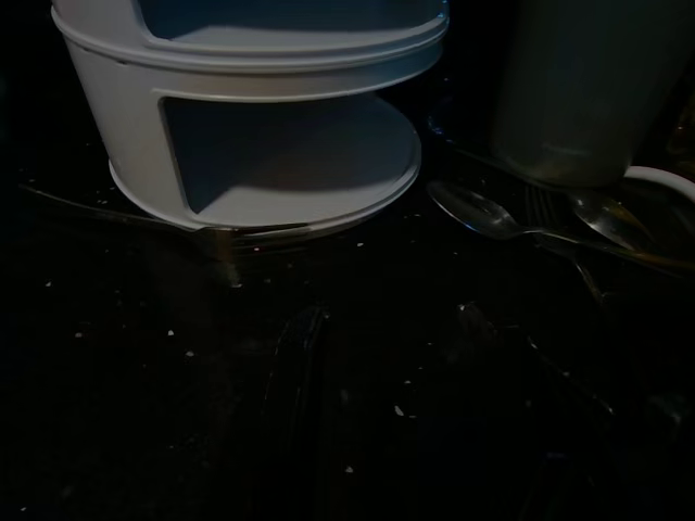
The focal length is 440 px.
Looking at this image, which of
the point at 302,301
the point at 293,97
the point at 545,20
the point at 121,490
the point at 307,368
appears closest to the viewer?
the point at 307,368

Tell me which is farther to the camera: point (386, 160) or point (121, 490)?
point (386, 160)

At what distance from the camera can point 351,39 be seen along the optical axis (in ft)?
0.698

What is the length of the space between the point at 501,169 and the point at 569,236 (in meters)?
0.083

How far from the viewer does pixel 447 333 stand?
231 mm

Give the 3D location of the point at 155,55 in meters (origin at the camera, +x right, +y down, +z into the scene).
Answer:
(-0.088, -0.093, 0.198)

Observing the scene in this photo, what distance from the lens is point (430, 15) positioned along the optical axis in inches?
9.93

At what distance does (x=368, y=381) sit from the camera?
0.684 ft

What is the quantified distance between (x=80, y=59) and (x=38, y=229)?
0.111 metres

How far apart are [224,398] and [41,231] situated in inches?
6.79

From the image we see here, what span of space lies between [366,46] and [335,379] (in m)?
0.159

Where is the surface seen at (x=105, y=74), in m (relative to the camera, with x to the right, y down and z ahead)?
(-0.122, -0.093, 0.218)

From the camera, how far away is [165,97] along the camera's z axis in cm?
21.3

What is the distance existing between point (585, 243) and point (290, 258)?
0.193 m

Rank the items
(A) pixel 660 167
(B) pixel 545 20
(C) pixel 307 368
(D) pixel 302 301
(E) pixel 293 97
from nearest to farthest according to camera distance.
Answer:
(C) pixel 307 368
(E) pixel 293 97
(D) pixel 302 301
(B) pixel 545 20
(A) pixel 660 167

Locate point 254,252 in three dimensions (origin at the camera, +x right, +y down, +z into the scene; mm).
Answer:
(-59, -5, 267)

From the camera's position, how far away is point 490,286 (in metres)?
0.258

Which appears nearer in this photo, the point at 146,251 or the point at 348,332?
the point at 348,332

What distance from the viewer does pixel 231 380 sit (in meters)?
0.204

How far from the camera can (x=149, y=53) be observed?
0.199m

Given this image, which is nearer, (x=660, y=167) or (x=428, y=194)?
(x=428, y=194)

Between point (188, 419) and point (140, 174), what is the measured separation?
0.146m

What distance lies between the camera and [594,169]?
32.5 cm
